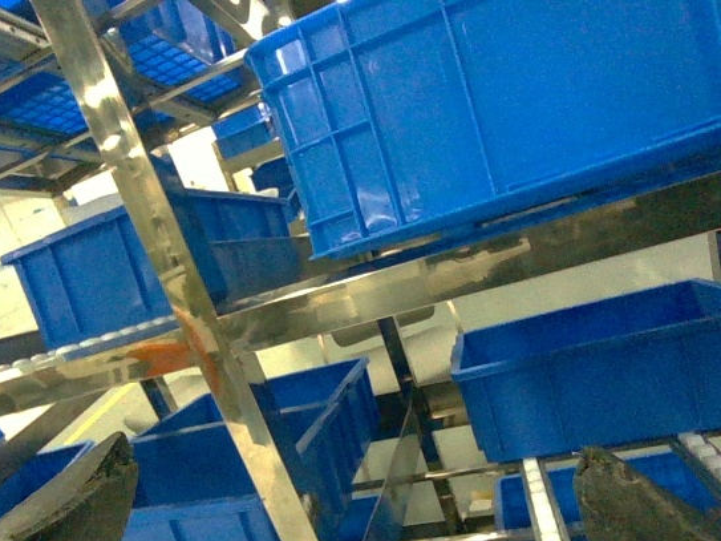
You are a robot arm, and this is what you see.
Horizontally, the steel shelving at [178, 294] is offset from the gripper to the left.
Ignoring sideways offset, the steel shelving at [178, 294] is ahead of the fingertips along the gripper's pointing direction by 12.1 inches.
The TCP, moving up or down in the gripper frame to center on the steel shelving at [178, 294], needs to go 4.7 inches down.
